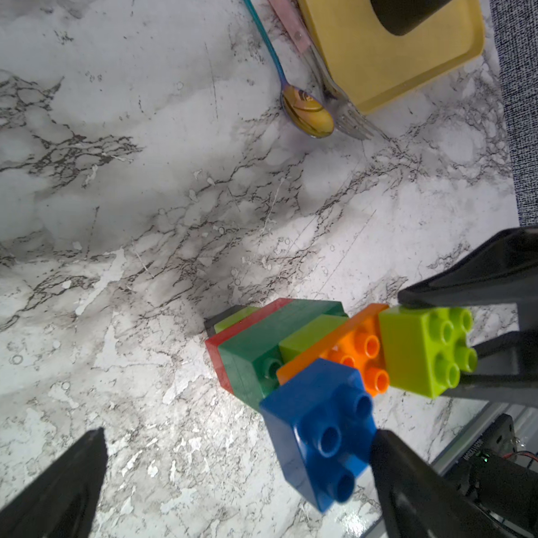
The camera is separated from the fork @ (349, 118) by 277 millimeters.
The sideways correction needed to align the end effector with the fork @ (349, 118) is 108 millimeters to the right.
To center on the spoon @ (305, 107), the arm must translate right.
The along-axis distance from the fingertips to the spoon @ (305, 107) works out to 220 millimeters.
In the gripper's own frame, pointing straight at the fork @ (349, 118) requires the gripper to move up.
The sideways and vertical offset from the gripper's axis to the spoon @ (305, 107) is 60 millimeters to the right and 91 millimeters up.
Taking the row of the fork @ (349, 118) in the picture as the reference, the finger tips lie below it.
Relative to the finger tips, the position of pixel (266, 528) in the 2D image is lower.
